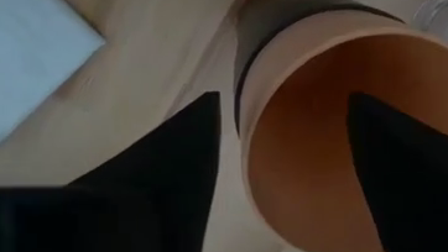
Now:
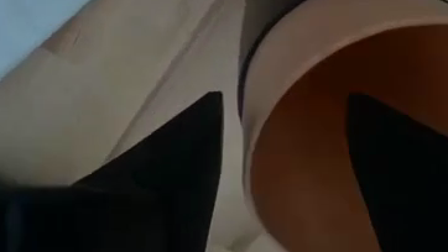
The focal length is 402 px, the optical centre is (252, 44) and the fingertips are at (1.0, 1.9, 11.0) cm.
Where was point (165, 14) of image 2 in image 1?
[167, 57]
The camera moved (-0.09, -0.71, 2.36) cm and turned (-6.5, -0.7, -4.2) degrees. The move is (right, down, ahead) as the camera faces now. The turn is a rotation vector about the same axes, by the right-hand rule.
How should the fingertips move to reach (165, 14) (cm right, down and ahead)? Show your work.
Match in image 1: (167, 57)
Lens distortion: small
Corrected for the turn = (167, 57) rotated by (6.5, 0.7, 4.2) degrees = (173, 5)
Shift in y = 5 - 14 = -9 px, too small to triangulate
Estimated depth ≈ 24.8 cm
Right of the camera = (x - centre x) × depth / focal length = (165 - 252) × 24.8 / 402 = -5.4 cm
Down from the camera = (y - centre y) × depth / focal length = (14 - 44) × 24.8 / 402 = -1.9 cm
From the fingertips = (right, down, depth) - fingertips = (-5.4, -1.9, 24.8) - (1.0, 1.9, 11.0) = (-6.4, -3.8, 13.8) cm
Is that point where the fingertips would close? no
